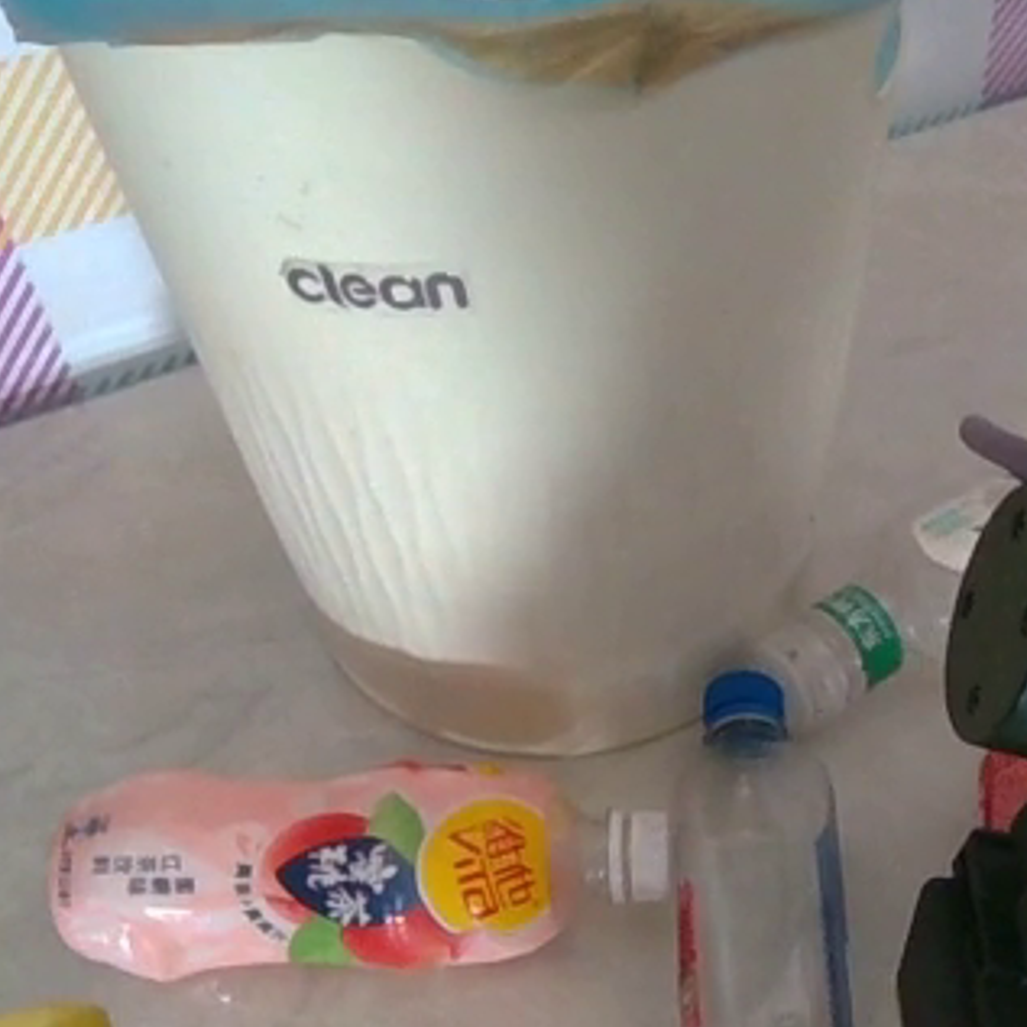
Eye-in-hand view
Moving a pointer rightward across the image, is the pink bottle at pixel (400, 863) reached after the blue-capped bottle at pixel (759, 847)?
No
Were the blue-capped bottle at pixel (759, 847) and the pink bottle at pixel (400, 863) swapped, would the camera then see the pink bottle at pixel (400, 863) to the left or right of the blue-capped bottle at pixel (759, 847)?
Right
